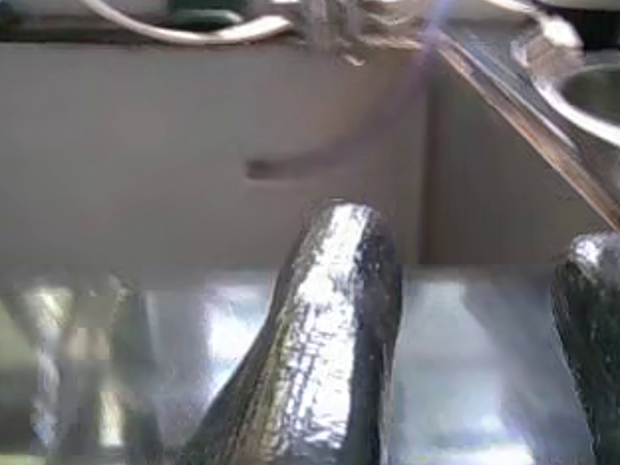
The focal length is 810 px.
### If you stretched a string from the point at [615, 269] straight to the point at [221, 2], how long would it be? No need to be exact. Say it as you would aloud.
Fifty-nine centimetres.

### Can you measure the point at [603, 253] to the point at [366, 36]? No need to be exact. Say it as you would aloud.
Forty-three centimetres.

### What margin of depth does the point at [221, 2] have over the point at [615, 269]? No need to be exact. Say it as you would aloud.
Fifty-five centimetres.

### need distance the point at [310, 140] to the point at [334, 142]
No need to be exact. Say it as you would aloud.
Two centimetres.

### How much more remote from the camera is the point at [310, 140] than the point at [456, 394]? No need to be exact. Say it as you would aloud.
Forty-eight centimetres.

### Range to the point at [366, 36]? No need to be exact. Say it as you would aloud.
Fifty centimetres.

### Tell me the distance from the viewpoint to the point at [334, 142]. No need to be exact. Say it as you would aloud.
Sixty-four centimetres.

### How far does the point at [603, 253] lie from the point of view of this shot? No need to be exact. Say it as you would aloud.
Nine centimetres.

